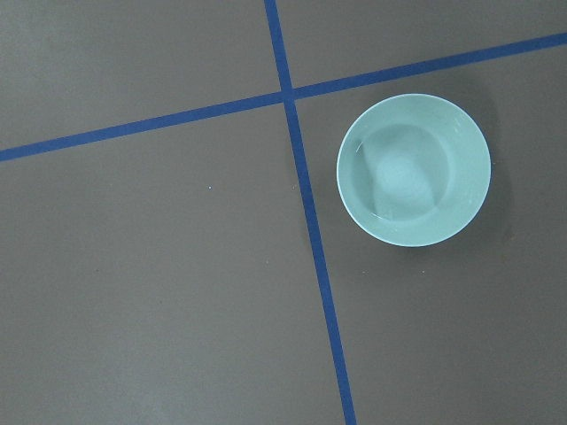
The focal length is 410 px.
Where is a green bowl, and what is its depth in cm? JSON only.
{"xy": [412, 171], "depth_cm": 36.4}
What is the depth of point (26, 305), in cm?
39.0
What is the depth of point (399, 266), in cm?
37.4
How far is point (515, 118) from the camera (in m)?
0.359
